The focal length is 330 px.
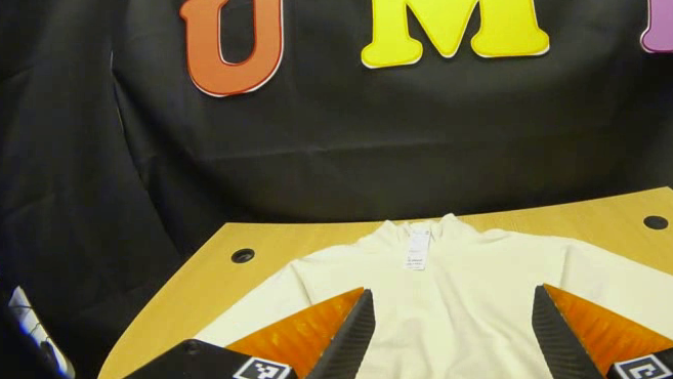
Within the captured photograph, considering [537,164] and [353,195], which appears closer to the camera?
[537,164]

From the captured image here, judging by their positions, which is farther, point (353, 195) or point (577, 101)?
point (353, 195)

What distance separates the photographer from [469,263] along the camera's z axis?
0.433 meters

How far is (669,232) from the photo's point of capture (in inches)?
12.90

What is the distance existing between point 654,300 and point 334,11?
730 millimetres

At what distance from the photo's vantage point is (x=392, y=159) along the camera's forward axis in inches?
23.98

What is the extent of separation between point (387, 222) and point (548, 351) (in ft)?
1.677

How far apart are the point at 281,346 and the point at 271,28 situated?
2.104 ft

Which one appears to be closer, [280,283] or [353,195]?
[280,283]

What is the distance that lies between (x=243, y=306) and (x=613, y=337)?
0.493 metres

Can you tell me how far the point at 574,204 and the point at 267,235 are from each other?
2.096 ft

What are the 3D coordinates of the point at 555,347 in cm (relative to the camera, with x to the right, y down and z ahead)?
(7.5, 7.4, 9.2)

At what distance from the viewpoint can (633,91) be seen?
39.8cm

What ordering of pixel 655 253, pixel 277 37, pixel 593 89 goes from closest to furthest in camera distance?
pixel 655 253, pixel 593 89, pixel 277 37

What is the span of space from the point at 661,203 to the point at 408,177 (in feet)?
1.724

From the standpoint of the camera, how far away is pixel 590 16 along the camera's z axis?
371mm

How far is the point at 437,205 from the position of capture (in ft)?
2.054

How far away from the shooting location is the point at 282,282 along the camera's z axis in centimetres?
51.9

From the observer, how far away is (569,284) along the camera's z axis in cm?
33.3

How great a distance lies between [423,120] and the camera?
0.558 metres

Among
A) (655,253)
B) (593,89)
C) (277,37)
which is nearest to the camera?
(655,253)

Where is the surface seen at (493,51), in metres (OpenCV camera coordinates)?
(0.252, -0.269, 0.463)

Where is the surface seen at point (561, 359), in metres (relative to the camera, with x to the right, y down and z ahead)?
(0.072, 0.075, 0.084)
